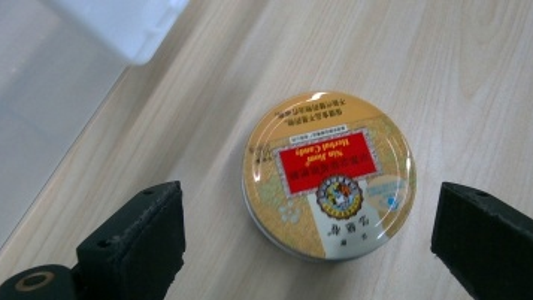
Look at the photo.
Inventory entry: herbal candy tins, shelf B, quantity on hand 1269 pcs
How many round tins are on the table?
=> One
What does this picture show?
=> A round, mostly gold herbal candy tin with a red label sits upside down to the camera on a light wood-grain surface, between two black gripper fingers, with part of a white object at the upper left.
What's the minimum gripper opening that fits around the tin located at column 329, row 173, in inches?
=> Around 2.7 inches
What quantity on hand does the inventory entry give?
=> 1269 pcs
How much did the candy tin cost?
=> Can't tell from the photo
